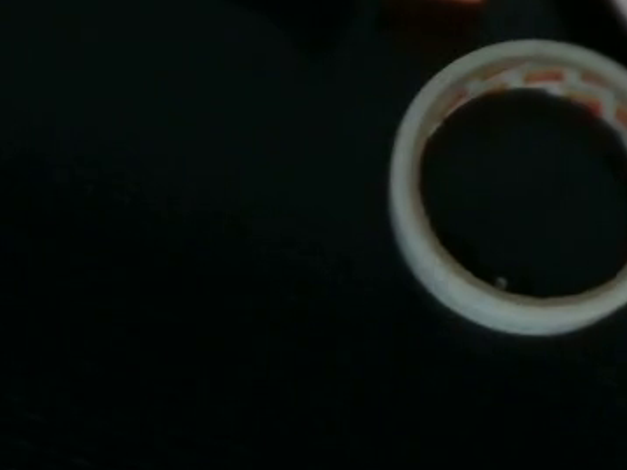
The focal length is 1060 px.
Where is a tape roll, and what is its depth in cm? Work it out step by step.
Position in the image: (561, 69)
Edges: (539, 41), (539, 334)
Apparent span = 334 - 41 = 293 px
True span: about 9.9 cm
Distance from the camera = focal length * true span / apparent span = 1060 * 9.9 / 293 = 35.8 cm
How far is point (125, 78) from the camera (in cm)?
35.5
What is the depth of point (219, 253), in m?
0.343
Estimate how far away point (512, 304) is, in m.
0.336
